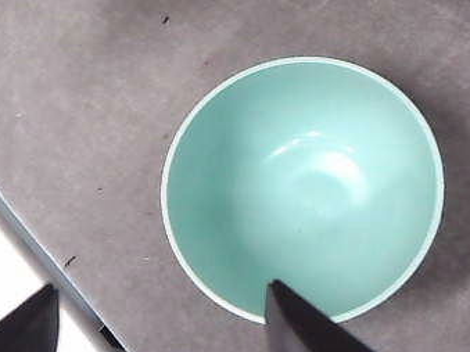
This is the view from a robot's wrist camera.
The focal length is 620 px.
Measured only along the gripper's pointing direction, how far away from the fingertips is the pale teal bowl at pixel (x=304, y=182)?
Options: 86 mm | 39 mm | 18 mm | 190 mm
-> 190 mm
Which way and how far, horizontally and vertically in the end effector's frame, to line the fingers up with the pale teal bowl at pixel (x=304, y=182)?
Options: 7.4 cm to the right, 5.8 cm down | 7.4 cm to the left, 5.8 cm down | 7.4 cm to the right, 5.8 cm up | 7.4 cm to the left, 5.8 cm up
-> 7.4 cm to the right, 5.8 cm down
